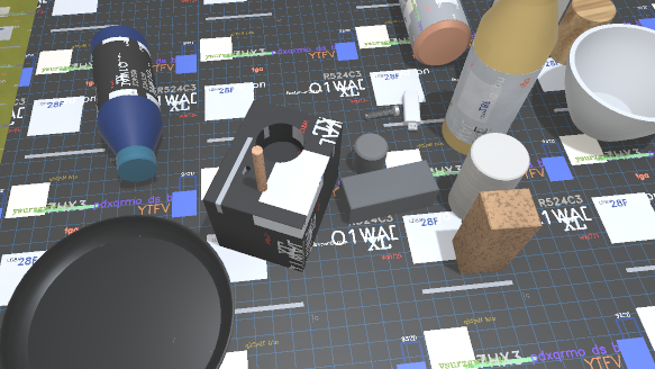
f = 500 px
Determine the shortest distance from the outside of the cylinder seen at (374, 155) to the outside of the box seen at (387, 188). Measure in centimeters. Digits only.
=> 0.9
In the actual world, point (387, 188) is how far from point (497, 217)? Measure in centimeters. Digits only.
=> 9.3
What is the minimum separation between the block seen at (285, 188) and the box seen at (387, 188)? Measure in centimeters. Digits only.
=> 0.6
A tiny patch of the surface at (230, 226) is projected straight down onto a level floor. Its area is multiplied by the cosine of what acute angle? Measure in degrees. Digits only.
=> 90
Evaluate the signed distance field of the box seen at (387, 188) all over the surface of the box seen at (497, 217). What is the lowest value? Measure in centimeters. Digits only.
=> 3.3
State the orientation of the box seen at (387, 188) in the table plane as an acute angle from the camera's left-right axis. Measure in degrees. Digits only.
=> 15
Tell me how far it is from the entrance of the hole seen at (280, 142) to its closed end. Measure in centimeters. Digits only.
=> 2.2
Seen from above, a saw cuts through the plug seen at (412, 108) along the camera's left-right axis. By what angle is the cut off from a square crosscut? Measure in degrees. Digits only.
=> 1
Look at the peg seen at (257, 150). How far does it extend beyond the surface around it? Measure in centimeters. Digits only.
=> 4.2
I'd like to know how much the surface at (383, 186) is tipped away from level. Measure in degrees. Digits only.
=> 0
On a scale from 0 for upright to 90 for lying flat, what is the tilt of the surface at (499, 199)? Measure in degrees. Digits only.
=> 90
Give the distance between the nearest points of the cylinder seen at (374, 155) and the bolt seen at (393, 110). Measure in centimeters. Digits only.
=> 3.3
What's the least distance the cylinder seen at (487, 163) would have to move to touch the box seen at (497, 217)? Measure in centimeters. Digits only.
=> 1.2
